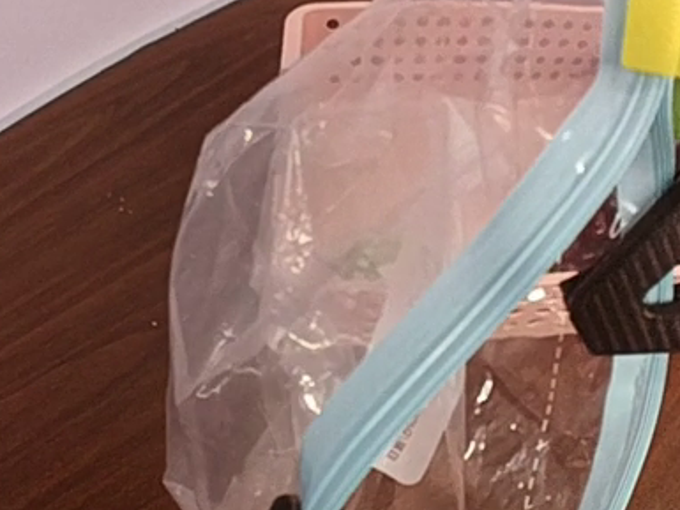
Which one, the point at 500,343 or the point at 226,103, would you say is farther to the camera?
the point at 226,103

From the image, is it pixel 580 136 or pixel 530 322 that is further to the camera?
pixel 530 322

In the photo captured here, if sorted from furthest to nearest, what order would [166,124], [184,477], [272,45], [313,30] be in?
[272,45]
[166,124]
[313,30]
[184,477]

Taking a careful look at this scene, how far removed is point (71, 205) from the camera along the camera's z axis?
38.5 centimetres

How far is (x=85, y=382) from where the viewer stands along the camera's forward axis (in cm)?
31.7

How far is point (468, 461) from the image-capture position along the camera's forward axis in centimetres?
29.5

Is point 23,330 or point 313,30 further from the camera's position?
point 313,30

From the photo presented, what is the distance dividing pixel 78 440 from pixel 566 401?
26.9 centimetres

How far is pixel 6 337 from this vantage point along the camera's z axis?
0.331m

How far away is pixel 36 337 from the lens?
331 mm

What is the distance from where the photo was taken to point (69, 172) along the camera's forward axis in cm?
40.1

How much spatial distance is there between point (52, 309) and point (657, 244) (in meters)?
0.341

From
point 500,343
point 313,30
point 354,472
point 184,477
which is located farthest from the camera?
point 313,30

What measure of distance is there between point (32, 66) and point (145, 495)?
363mm

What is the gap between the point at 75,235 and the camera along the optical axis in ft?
1.215

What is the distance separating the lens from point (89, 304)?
1.127 feet

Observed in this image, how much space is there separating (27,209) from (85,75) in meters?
0.144

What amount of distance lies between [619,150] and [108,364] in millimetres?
306

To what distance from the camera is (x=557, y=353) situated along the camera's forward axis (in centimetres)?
31.3

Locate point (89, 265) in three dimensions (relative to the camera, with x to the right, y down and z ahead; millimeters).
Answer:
(-161, 8, 358)

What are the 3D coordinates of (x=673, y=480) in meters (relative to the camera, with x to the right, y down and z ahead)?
(0.184, 0.126, 0.277)

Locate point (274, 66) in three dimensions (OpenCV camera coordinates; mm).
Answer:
(-51, -150, 454)

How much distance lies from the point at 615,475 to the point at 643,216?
6.6 cm
